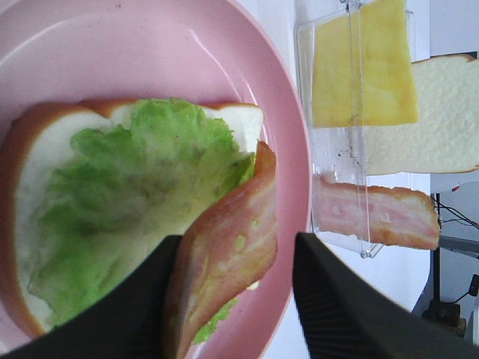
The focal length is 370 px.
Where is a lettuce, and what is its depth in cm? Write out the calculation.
Location: (140, 177)
Endpoints: (33, 260), (209, 118)
Size in pixels = √((209 − 33)² + (260 − 118)²) = 226 px
Real size ≈ 9.1 cm
Depth = focal length × real size / size in pixels = 370 × 9.1 / 226 = 14.9 cm
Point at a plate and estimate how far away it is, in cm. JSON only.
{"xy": [200, 51], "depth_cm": 19.1}
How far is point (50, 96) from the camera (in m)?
0.139
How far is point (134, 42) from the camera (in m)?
0.164
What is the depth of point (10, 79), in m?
0.128
